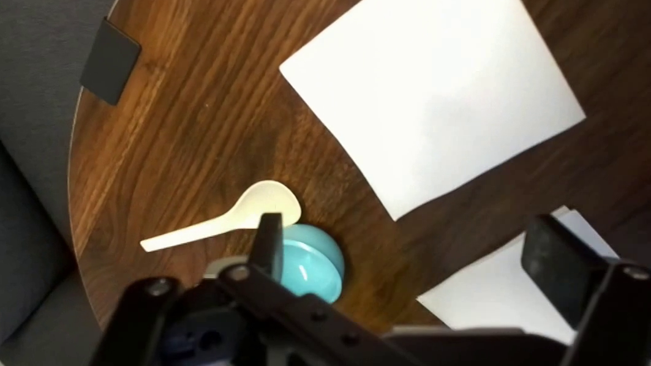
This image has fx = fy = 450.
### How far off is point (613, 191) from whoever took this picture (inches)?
10.4 in.

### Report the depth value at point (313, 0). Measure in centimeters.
24.1 cm.

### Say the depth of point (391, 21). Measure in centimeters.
23.9 cm.

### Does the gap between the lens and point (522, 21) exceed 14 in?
No.

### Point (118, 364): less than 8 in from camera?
Yes.

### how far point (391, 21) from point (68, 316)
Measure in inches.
53.9 in.

